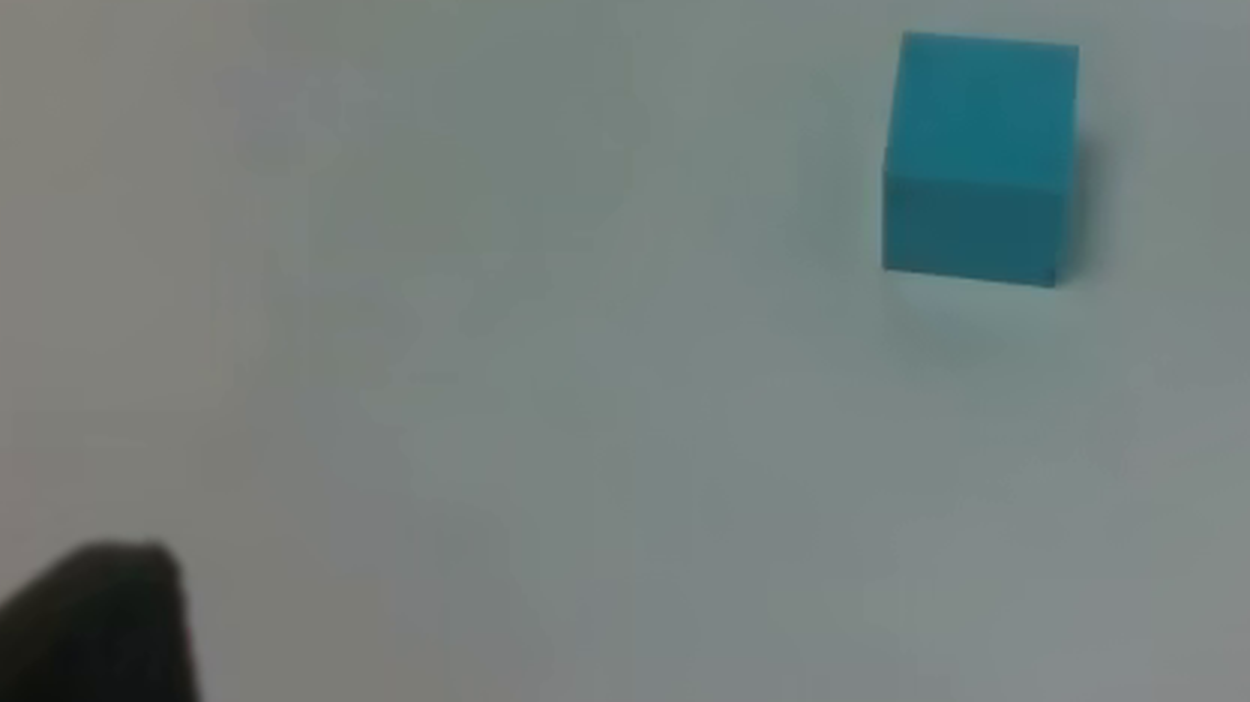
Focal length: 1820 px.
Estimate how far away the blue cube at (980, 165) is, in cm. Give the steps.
Real size ≈ 5.4 cm
Edge pixels: (970, 276), (992, 40)
Size in the image = √((992 - 970)² + (276 - 40)²) = 237 px
Depth = focal length × real size / size in the image = 1820 × 5.4 / 237 = 41.5 cm
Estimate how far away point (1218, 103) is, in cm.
45.1
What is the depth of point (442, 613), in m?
0.373
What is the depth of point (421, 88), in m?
0.462
